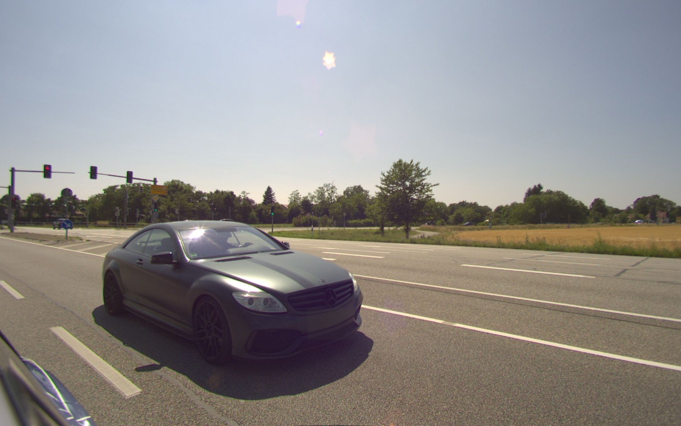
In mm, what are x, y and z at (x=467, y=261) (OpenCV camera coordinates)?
(4042, 1484, 10839)

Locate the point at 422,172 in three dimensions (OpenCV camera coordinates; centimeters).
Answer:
(816, -358, 3317)

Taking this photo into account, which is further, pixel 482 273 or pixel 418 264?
pixel 418 264

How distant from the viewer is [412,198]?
32.5m

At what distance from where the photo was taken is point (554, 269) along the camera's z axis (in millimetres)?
9099

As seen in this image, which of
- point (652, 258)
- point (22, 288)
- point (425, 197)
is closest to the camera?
point (22, 288)

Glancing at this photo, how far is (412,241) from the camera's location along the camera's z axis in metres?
23.8

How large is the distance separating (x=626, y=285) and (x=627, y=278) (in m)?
1.07

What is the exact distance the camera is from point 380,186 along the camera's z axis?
1332 inches

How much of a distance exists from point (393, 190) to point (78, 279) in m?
29.5

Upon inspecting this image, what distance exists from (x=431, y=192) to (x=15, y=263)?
3008 cm

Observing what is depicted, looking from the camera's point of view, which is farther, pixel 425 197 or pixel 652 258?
pixel 425 197

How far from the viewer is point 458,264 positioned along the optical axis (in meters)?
9.97

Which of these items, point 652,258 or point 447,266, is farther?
point 652,258

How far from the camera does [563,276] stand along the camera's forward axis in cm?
791

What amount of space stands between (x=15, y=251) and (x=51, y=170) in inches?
1019

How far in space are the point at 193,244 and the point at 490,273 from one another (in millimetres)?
6604

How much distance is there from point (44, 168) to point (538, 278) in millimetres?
45739

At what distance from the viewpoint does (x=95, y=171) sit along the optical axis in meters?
39.2

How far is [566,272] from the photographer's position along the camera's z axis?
334 inches

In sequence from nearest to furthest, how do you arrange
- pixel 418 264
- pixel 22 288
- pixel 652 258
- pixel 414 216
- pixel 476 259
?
pixel 22 288
pixel 418 264
pixel 476 259
pixel 652 258
pixel 414 216

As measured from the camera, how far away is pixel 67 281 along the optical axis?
8458 mm

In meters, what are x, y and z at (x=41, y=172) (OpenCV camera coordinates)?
(-30.64, -3.97, 36.94)
